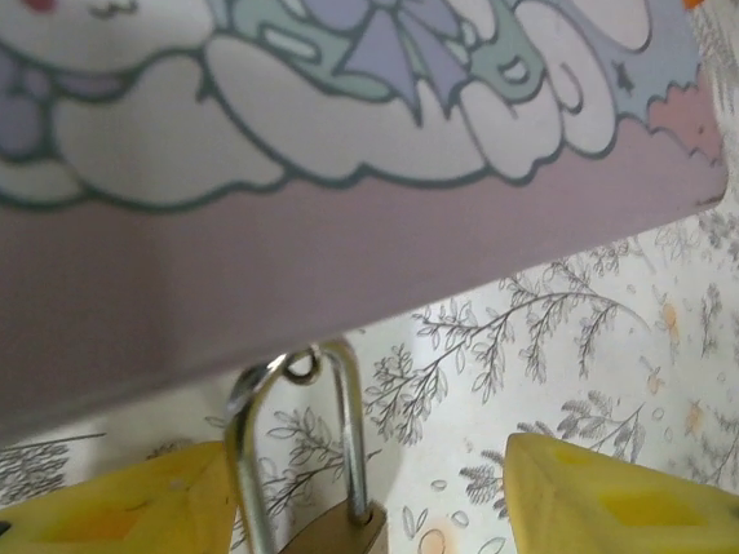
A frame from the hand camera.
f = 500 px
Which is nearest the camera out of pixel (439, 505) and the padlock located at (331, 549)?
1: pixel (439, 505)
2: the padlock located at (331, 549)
2
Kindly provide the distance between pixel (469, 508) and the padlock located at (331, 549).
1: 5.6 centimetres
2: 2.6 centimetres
1
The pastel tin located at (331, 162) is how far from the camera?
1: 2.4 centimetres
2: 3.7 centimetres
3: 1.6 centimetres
2
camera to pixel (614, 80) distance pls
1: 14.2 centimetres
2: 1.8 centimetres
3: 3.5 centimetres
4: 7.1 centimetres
4
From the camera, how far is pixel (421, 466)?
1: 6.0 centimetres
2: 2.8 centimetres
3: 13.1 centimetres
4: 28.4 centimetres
3
